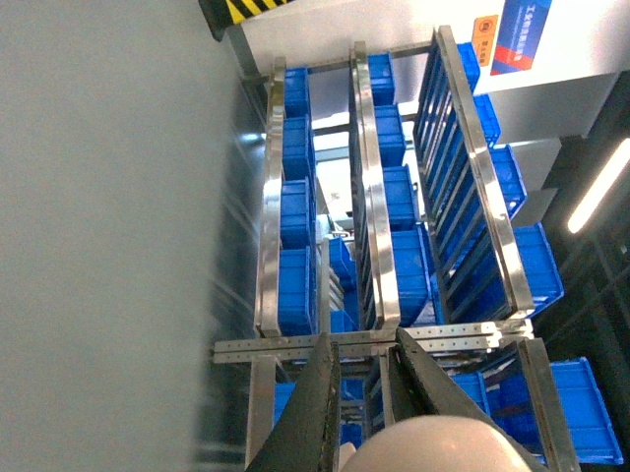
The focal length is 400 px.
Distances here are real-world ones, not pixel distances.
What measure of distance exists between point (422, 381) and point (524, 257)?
1879 mm

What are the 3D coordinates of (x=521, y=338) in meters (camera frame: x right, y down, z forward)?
(0.798, 0.379, 1.589)

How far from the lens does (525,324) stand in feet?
5.217

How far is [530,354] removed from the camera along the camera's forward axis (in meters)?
1.539

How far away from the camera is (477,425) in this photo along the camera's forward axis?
0.067 metres

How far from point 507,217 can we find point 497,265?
8.81 inches

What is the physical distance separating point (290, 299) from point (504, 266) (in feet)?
3.126

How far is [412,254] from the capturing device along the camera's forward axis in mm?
1858

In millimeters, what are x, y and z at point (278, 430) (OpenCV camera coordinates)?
(-9, 35, 73)

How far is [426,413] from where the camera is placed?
76mm

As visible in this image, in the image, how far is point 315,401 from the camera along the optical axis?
7.0cm

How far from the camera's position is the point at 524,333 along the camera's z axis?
63.23 inches

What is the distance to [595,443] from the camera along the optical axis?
54.60 inches

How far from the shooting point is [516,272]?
5.415ft

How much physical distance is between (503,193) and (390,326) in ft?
2.885

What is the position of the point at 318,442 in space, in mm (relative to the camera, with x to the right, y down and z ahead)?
(-1, 31, 62)
